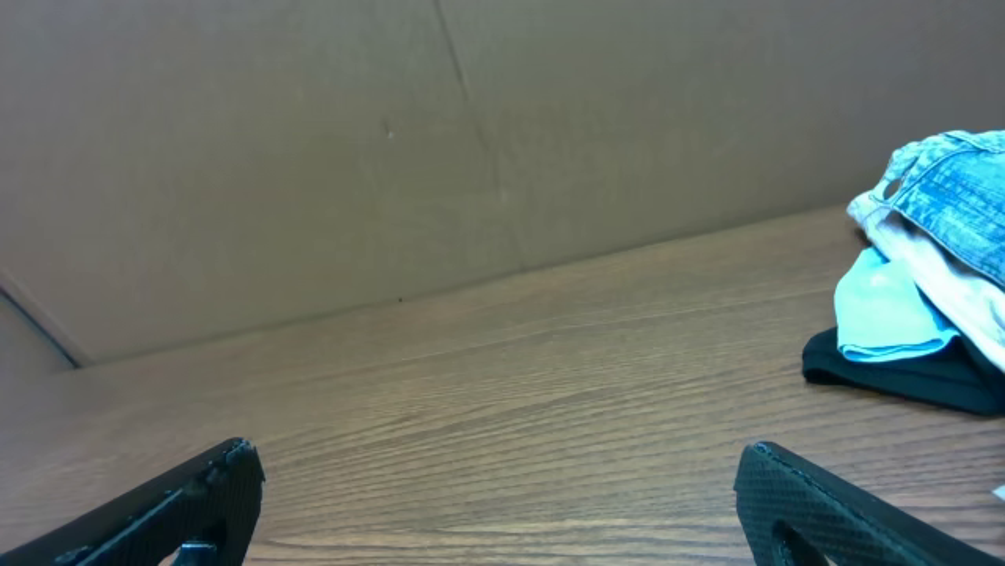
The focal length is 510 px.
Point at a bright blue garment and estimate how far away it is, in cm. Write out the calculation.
Pixel: (891, 324)
Edges: (839, 350), (915, 289)
Apparent span = sqrt((915 - 839)**2 + (350 - 289)**2) = 97 px
Physical span ~ 6.5 cm
Distance from the camera = focal length * physical span / apparent span = 510 * 6.5 / 97 = 34.2 cm
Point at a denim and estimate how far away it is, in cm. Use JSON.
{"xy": [947, 167], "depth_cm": 35.2}
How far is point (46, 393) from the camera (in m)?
0.836
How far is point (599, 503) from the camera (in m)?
0.311
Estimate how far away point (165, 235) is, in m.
0.706
